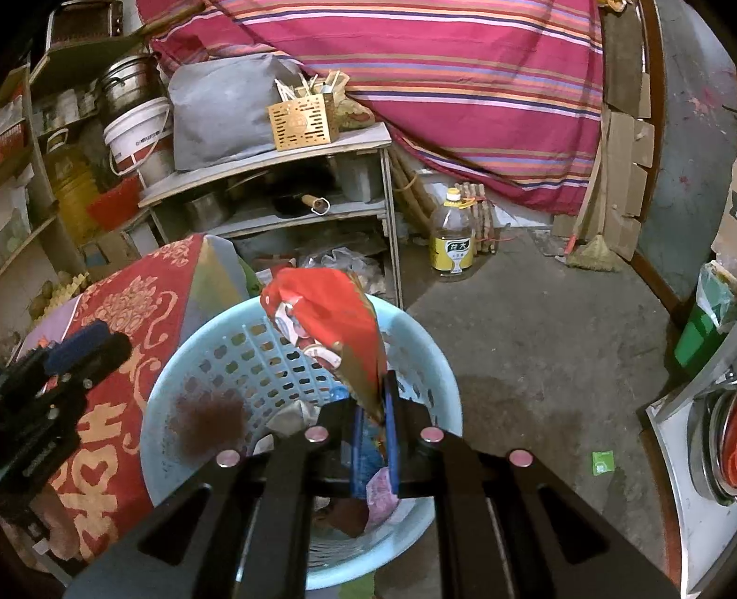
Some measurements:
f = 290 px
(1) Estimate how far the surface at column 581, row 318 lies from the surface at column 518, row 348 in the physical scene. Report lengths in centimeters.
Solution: 31.2 cm
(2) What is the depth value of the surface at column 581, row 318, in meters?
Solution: 0.820 m
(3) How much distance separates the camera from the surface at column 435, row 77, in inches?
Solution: 29.1 in
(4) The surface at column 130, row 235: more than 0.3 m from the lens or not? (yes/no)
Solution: yes
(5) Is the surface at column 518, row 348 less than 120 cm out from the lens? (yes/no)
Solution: yes
